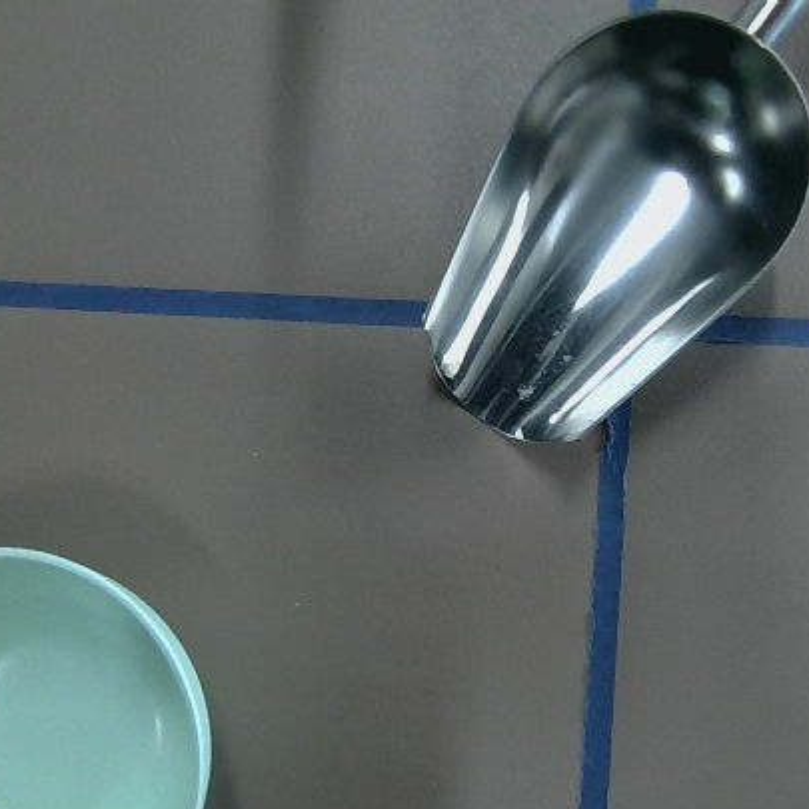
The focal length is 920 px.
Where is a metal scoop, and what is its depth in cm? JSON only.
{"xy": [644, 194], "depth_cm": 31.4}
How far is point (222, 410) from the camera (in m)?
0.35
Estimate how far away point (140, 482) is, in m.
0.35
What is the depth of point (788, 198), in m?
0.30
